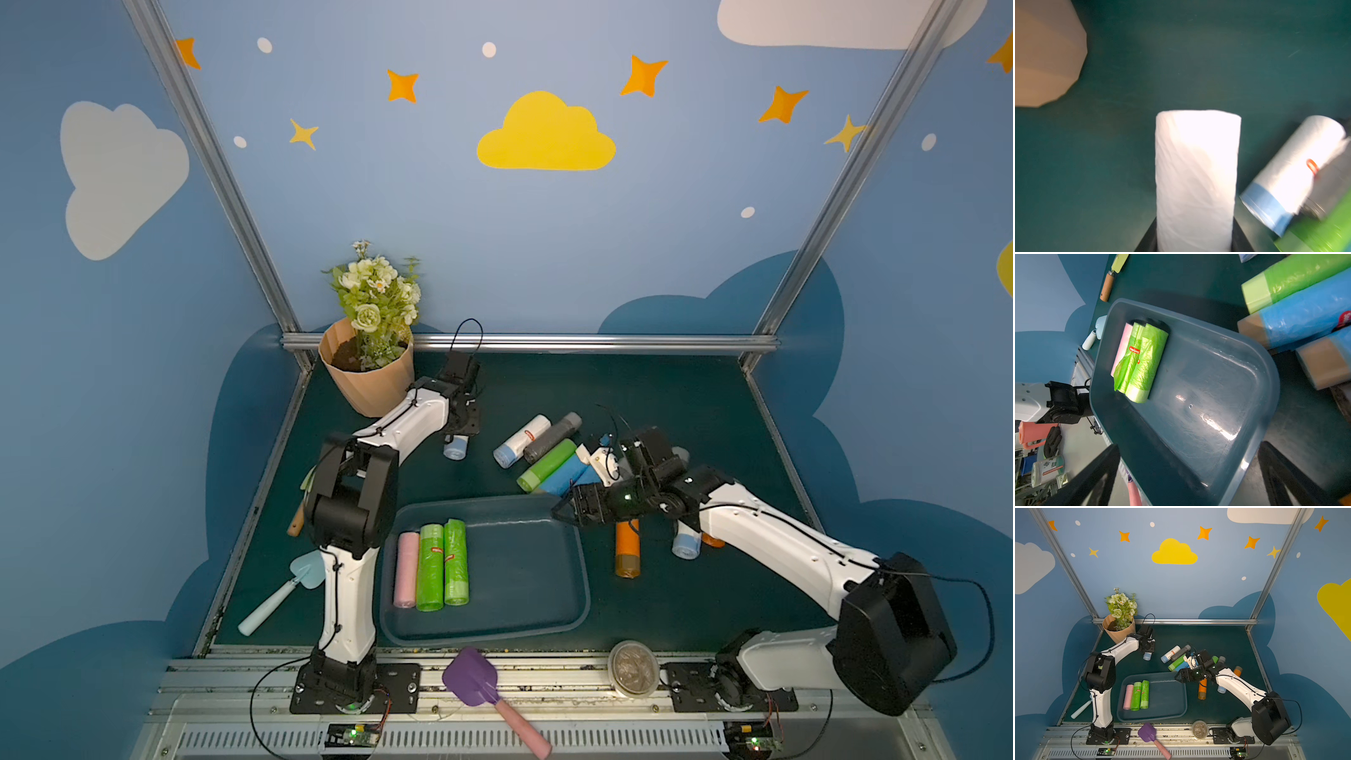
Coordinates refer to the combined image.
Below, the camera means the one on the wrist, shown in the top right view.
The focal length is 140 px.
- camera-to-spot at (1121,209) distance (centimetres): 18.8
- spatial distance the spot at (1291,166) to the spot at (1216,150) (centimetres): 15.5
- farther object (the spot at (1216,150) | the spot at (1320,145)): spot at (1320,145)
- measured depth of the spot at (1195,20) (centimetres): 22.0
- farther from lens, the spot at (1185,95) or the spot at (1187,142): spot at (1185,95)
